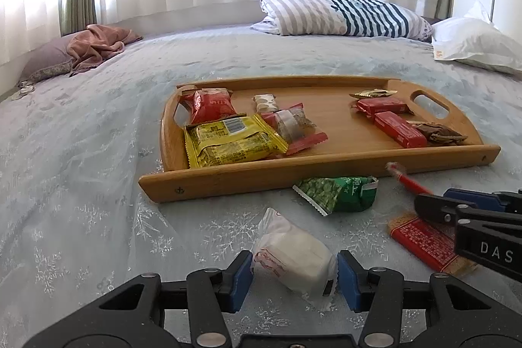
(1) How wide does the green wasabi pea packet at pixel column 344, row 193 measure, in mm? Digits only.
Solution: 25
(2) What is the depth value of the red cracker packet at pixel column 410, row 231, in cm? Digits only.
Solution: 18.6
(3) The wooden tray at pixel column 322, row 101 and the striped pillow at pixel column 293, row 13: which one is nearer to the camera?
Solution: wooden tray
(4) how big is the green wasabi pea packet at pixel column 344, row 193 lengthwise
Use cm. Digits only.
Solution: 5.5
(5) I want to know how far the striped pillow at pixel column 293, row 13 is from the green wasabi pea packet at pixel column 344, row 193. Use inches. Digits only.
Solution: 44.3
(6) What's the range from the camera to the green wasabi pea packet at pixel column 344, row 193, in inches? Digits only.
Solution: 7.9
